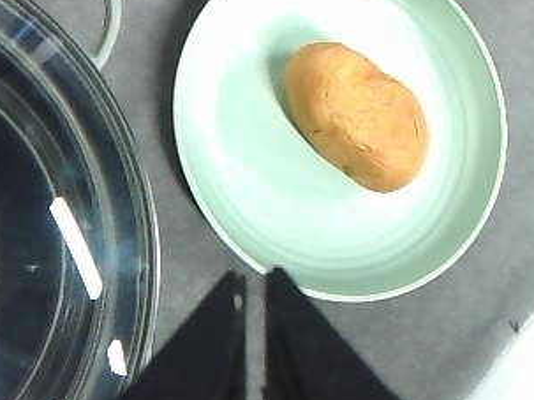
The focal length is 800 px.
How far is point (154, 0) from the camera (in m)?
0.454
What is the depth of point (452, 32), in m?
0.498
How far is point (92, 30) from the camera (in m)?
0.433
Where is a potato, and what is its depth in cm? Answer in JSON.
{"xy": [358, 117], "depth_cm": 43.2}
